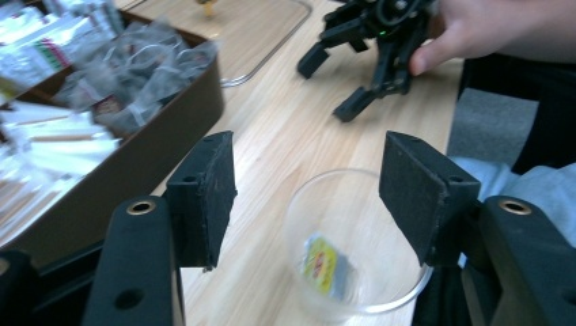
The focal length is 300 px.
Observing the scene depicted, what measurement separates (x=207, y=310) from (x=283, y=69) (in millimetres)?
275

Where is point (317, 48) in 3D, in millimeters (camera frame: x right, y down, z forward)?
(33, -130, 331)

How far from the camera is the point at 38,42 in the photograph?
260 millimetres

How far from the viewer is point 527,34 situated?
0.270 m

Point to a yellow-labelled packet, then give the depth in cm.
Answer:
(326, 266), 21.6 cm

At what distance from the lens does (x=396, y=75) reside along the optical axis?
0.275 metres

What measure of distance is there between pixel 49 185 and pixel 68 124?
5.4 cm

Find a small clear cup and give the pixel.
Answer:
(353, 245)

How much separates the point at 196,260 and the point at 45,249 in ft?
0.513

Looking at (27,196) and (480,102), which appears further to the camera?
(480,102)

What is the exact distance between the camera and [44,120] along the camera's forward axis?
0.227 m

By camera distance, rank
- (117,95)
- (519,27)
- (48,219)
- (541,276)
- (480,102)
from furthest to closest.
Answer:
(480,102)
(519,27)
(117,95)
(48,219)
(541,276)

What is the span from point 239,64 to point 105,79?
166 millimetres

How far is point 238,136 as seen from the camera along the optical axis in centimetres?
29.4

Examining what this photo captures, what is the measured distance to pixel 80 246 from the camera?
0.663ft

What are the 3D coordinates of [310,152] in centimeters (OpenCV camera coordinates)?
(2.1, -1.0, 28.6)

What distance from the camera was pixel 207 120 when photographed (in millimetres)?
285

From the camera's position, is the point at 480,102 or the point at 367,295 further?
the point at 480,102

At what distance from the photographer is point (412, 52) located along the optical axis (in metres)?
0.270
